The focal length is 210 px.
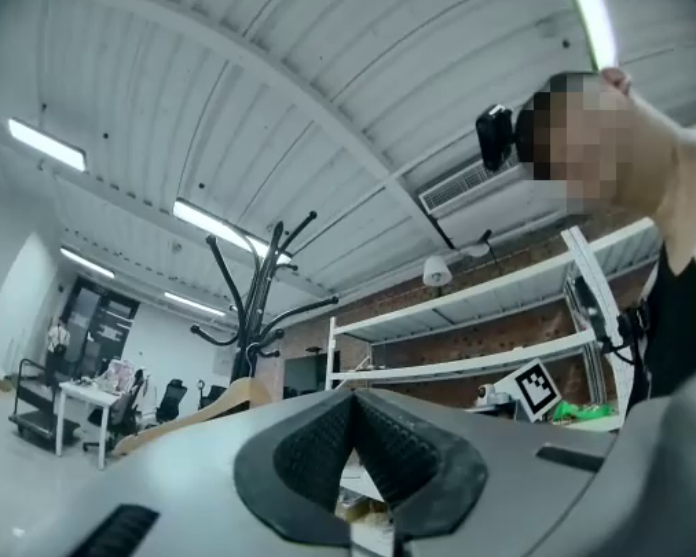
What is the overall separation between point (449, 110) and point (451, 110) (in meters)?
0.021

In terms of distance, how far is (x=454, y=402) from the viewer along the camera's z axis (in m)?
1.481

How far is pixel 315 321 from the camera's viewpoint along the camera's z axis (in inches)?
136.01

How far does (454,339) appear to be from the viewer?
67.97 inches

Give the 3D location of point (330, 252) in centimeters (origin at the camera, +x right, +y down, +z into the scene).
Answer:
(-21.7, -33.3, 261.4)

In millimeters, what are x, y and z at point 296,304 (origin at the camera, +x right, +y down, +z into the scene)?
(-1034, 520, 4063)

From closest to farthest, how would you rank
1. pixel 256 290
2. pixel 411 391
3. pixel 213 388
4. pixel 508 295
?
1. pixel 256 290
2. pixel 508 295
3. pixel 411 391
4. pixel 213 388

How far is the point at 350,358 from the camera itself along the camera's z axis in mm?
2363

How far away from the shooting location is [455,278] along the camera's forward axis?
1965 millimetres

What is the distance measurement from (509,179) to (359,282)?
7.708ft

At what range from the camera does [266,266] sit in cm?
53.2

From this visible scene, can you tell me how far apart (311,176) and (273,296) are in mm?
2681

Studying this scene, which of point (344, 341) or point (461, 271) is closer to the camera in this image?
point (461, 271)

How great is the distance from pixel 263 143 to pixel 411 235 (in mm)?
1715

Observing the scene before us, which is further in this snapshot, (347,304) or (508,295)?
(347,304)

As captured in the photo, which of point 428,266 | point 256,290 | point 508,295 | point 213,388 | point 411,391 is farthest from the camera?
point 213,388

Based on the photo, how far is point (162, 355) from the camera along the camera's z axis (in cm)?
361.9

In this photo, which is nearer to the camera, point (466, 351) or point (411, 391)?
point (466, 351)

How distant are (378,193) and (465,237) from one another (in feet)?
2.956

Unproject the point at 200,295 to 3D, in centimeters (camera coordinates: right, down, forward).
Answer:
(-300.0, 30.5, 368.7)

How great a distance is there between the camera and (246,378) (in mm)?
365

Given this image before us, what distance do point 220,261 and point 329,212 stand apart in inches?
70.24

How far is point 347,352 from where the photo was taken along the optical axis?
2407 mm
